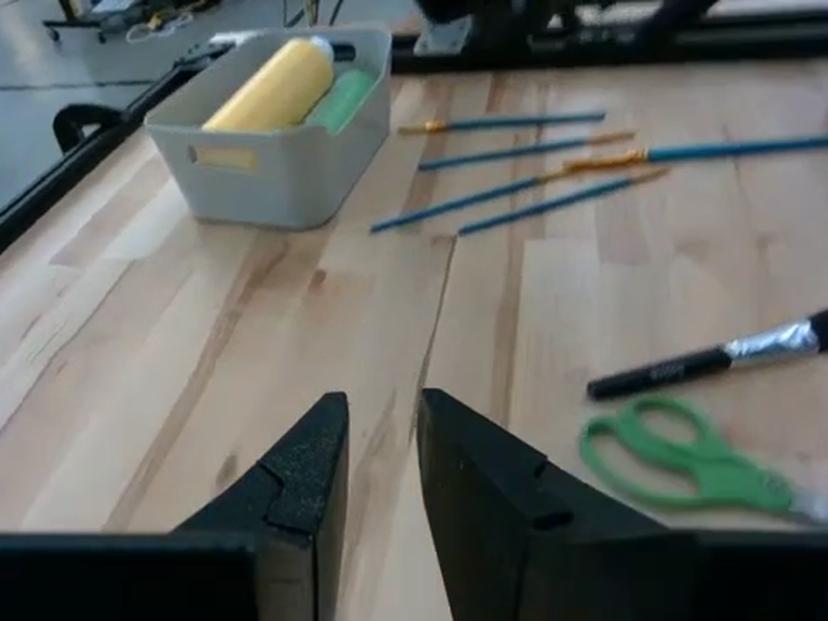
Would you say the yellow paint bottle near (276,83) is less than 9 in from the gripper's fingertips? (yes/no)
No.
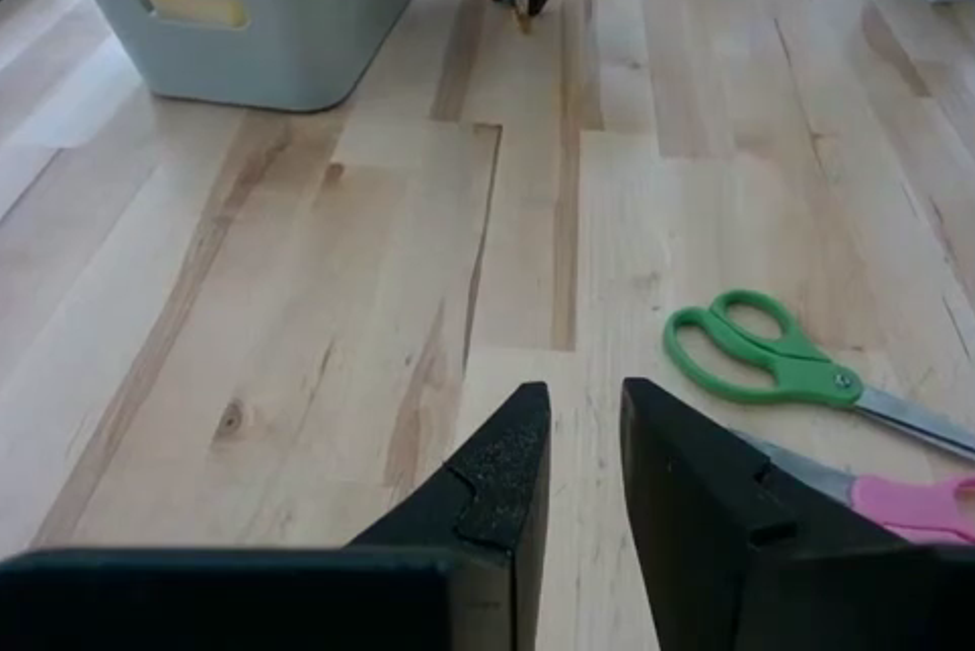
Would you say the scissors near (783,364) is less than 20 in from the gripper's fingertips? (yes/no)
Yes.
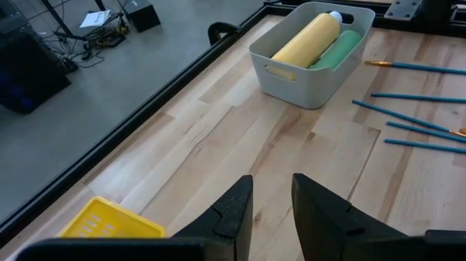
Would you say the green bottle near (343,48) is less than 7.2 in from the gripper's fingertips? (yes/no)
No.
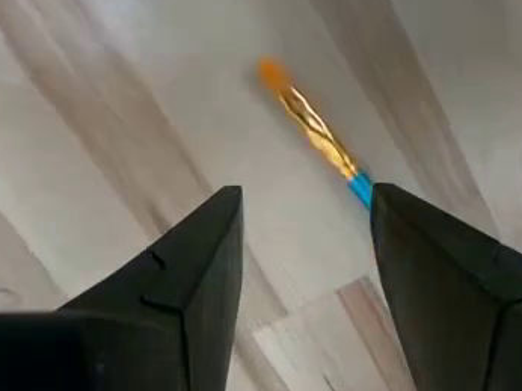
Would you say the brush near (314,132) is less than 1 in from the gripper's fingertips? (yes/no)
No.
